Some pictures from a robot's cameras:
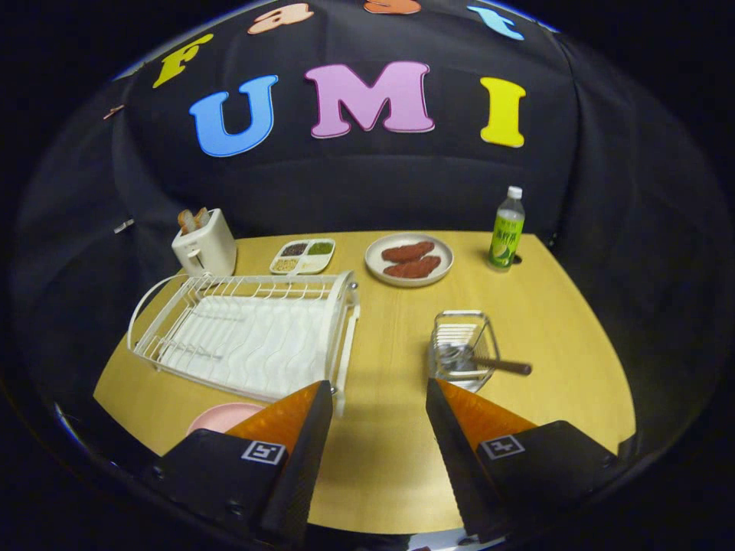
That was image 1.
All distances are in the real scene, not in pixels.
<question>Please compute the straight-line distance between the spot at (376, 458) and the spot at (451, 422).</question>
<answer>9.1 in.</answer>
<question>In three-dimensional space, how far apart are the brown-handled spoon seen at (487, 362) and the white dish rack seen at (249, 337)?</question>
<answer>15.0 in.</answer>
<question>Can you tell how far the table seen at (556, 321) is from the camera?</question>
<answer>14.7 in.</answer>
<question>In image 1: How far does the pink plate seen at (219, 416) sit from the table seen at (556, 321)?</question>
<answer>23.8 in.</answer>
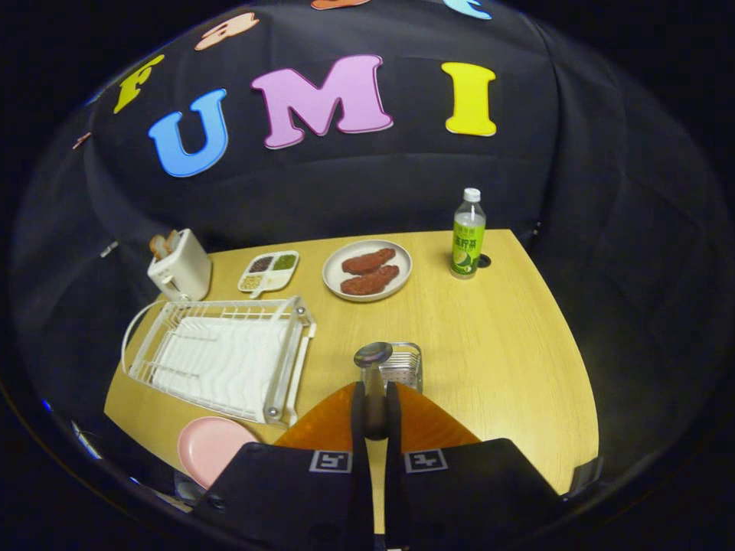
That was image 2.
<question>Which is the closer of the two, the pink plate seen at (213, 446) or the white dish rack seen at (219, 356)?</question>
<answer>The pink plate.</answer>
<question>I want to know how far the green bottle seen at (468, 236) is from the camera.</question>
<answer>17.5 in.</answer>
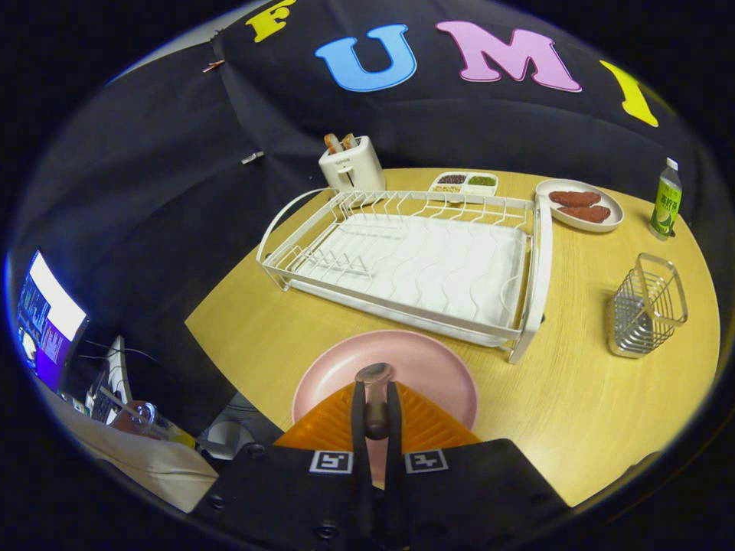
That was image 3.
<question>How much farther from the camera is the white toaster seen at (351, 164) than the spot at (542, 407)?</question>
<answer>12.3 in.</answer>
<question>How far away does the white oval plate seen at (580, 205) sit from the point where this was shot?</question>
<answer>14.1 in.</answer>
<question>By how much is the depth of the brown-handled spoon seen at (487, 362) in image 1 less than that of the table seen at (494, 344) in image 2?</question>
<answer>5.6 in.</answer>
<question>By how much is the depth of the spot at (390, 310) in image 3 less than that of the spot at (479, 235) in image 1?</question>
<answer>15.1 in.</answer>
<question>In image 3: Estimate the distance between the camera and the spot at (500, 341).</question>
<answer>9.1 in.</answer>
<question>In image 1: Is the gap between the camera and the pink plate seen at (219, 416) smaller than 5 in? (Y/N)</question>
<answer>N.</answer>
